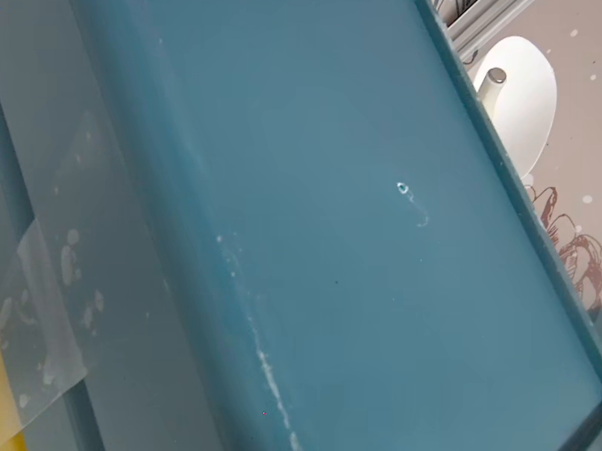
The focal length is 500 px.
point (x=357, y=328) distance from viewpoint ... 0.12 metres.
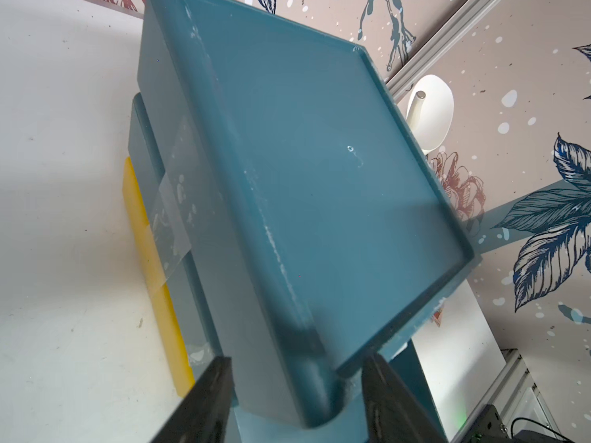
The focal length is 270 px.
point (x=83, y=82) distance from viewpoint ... 0.33 metres.
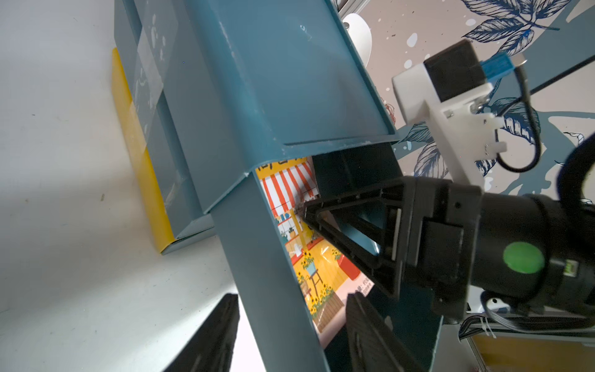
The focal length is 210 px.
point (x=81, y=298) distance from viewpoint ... 0.19 metres.
